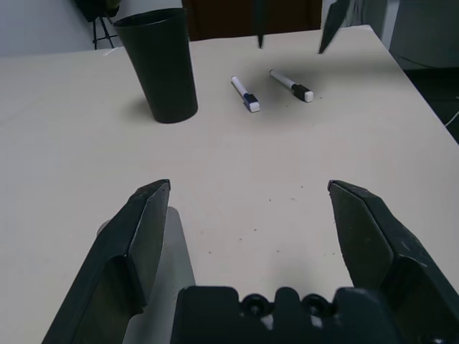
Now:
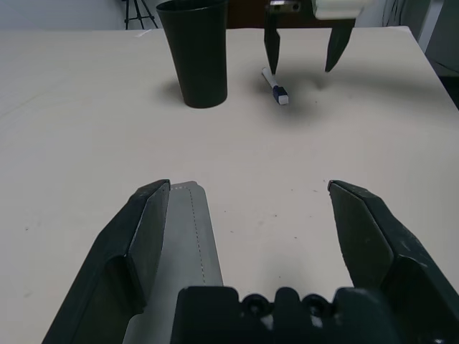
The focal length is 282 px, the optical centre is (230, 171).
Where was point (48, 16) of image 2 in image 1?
[11, 42]
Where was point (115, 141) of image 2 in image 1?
[83, 166]
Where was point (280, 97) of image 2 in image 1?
[251, 105]
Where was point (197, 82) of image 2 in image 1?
[165, 97]
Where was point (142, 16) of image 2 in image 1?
[110, 35]
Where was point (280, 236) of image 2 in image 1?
[262, 250]
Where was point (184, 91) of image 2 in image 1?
[153, 107]
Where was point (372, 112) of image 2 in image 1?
[344, 110]
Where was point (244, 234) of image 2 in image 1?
[225, 252]
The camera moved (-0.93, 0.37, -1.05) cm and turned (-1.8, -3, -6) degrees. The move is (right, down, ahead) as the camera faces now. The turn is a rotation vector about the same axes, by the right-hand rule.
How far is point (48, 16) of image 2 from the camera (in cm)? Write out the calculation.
Match in image 1: (11, 42)
Lens distortion: small
Without the rotation = (11, 42) rotated by (1.8, 3, 6) degrees = (45, 15)
Shift in x = 45 - 48 = -3 px, too small to triangulate
Estimated depth ≈ 148.7 cm
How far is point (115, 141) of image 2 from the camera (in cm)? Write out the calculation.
Match in image 1: (83, 166)
Lens distortion: small
Without the rotation = (83, 166) rotated by (1.8, 3, 6) degrees = (103, 143)
Shift in x = 103 - 115 = -12 px
Pixels from centre = 103 - 230 = -127 px
Depth = (focal length * move right - pixels from centre * move ahead) / shift = (282 * (-0.93) - (-127) * (-1.05)) / (-12) = (-262.26 - 133.35) / (-12) = -395.61 / (-12) = 33.0 cm
